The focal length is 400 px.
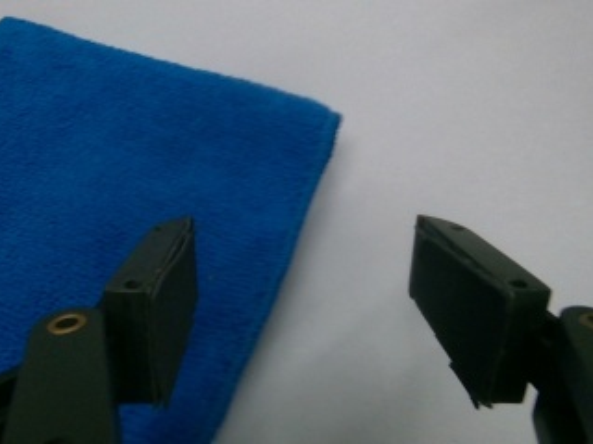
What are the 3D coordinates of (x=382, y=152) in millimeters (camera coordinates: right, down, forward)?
(35, -29, 169)

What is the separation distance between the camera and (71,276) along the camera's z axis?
0.11 meters

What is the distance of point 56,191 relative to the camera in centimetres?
13.5

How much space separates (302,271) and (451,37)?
13.9 cm

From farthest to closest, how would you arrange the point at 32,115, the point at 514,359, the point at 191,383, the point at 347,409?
the point at 32,115 → the point at 347,409 → the point at 191,383 → the point at 514,359

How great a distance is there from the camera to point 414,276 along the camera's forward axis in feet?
0.35

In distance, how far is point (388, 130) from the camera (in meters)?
0.17

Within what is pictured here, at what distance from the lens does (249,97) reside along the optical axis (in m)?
0.15

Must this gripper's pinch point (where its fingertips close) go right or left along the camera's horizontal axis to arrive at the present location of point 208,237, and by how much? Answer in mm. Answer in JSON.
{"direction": "left", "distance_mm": 28}

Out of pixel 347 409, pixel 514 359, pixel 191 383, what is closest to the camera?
pixel 514 359

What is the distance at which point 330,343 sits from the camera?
0.444 ft

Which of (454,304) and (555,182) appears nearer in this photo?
(454,304)

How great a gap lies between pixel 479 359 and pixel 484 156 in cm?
11.6

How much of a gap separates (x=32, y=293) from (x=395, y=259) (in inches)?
4.75

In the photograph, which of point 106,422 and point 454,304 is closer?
point 106,422

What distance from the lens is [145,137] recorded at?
146 mm

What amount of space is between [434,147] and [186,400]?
0.14 metres

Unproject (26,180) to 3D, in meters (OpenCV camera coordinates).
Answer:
(-0.097, -0.015, 0.137)

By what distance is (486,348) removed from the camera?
75mm

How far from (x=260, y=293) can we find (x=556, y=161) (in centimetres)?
13.3

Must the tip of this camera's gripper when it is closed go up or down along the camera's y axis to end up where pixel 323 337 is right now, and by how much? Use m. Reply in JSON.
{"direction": "down", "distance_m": 0.031}

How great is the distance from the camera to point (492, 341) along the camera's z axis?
74mm

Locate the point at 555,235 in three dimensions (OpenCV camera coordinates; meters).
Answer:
(0.095, 0.005, 0.157)

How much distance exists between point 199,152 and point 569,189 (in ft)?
0.47

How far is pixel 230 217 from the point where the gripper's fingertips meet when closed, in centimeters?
3.2

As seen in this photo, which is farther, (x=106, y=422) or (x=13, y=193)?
(x=13, y=193)

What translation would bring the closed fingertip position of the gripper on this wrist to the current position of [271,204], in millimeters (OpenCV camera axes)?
(-9, -14, 25)
